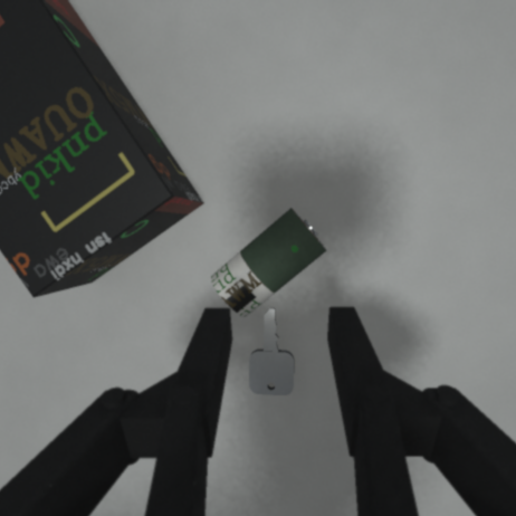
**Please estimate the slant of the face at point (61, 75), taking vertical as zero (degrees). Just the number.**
90

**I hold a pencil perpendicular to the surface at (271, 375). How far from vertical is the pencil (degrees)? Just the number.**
0

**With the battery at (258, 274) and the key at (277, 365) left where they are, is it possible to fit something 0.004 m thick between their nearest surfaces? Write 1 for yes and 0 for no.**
1

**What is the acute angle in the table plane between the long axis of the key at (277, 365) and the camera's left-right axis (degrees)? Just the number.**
90

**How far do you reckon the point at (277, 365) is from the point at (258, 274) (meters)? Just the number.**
0.055

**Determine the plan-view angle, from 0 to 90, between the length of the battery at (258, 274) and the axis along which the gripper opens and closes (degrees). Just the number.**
40

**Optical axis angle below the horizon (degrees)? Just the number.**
81

